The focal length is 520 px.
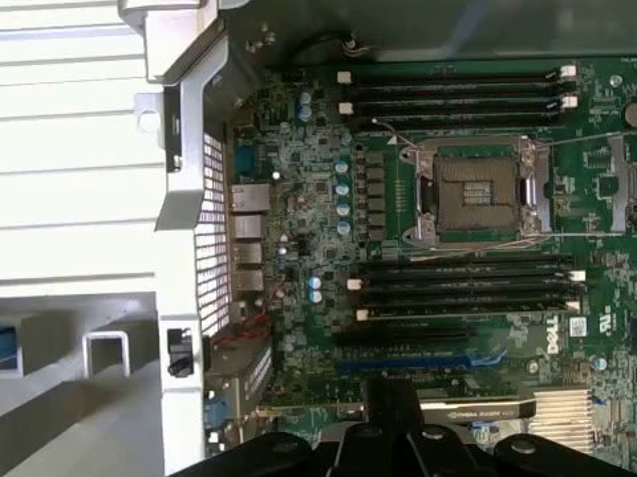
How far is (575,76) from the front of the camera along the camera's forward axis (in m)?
0.330

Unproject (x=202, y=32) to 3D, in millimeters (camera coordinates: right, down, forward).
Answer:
(-46, -83, 212)

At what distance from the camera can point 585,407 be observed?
34.4cm

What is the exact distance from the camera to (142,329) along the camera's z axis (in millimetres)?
364

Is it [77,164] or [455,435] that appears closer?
[455,435]

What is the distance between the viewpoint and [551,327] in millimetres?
353

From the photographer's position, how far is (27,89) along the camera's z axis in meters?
0.386

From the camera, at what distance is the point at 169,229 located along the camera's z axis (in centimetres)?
21.1

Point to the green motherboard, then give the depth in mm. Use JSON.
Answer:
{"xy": [483, 272], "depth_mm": 346}

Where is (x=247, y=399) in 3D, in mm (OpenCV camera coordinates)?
(-37, 84, 274)

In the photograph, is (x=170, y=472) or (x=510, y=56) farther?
(x=510, y=56)

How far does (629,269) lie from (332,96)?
23.8 cm

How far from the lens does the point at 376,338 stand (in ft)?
1.170

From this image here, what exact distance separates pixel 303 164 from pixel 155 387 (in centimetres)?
19.1

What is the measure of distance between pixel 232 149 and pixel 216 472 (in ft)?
0.934

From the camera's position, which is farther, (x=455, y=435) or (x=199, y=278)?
(x=199, y=278)

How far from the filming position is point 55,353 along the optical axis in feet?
1.244

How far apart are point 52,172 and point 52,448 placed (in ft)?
0.651
